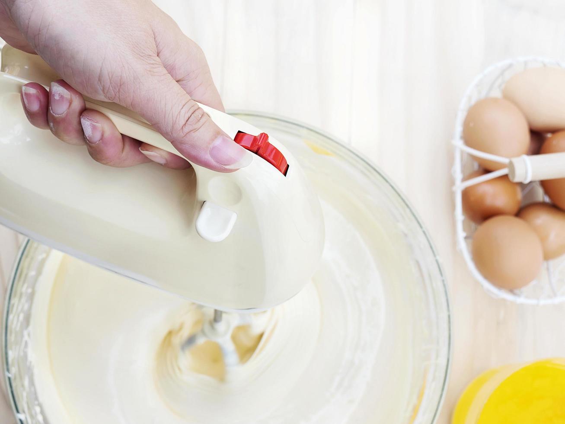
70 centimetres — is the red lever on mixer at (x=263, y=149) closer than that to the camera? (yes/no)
yes
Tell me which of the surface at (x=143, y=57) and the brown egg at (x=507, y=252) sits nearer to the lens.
the surface at (x=143, y=57)
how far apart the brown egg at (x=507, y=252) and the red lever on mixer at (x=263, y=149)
24.4 centimetres
